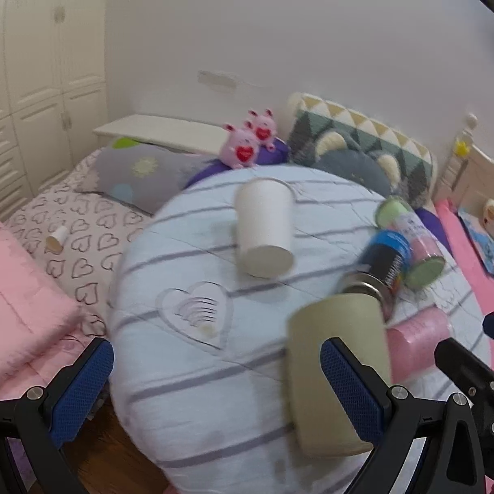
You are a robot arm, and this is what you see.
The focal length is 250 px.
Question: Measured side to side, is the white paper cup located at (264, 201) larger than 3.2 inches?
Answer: nope

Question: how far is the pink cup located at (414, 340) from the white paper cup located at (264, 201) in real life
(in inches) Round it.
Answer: approximately 7 inches

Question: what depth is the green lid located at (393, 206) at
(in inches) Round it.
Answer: approximately 11 inches

